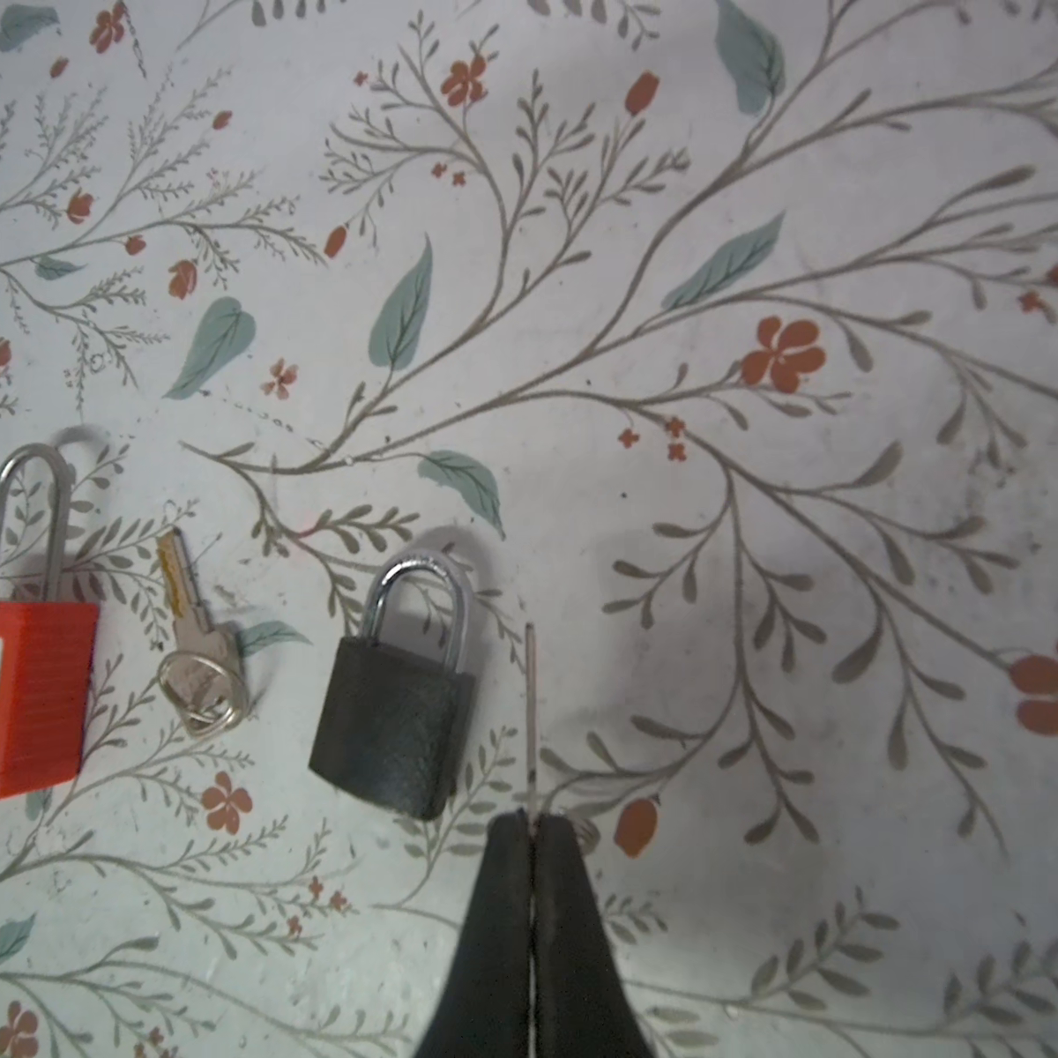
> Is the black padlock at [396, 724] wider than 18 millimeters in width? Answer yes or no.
Yes
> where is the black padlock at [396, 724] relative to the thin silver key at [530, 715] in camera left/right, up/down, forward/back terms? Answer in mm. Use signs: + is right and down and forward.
-28, +1, -4
